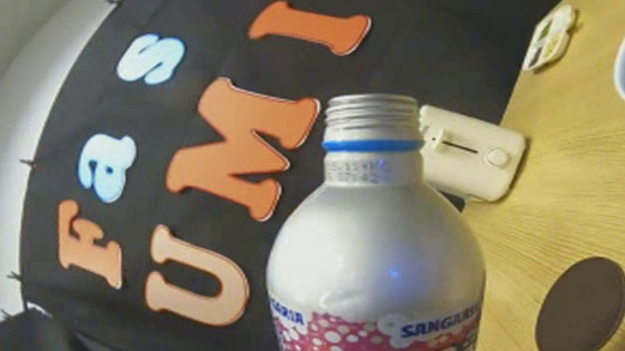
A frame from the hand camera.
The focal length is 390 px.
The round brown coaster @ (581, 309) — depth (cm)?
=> 19.9 centimeters
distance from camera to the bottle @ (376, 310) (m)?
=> 0.086 meters
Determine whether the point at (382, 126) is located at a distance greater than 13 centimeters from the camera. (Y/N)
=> N
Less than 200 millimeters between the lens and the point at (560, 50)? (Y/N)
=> N
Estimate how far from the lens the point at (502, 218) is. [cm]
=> 42.7 centimeters
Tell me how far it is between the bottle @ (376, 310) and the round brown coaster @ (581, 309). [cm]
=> 20.6 centimeters
